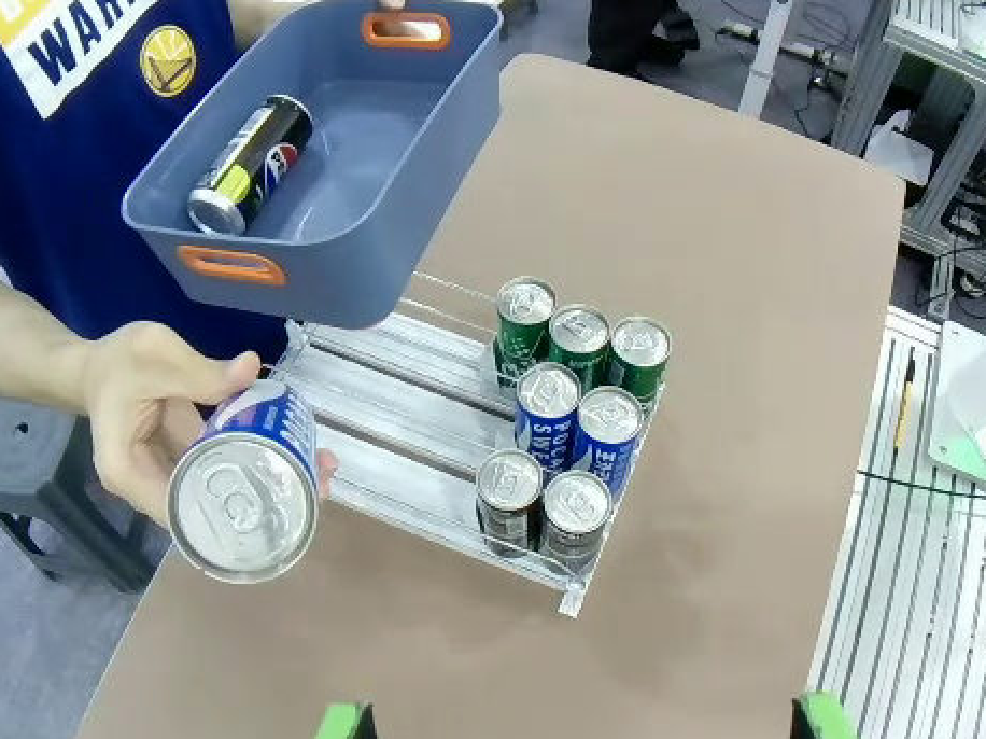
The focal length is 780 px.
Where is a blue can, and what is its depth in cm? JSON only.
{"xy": [547, 388], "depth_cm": 61.0}
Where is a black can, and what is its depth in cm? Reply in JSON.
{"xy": [265, 147], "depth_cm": 49.6}
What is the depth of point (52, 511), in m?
1.195
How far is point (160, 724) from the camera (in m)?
0.589
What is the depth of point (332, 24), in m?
0.544
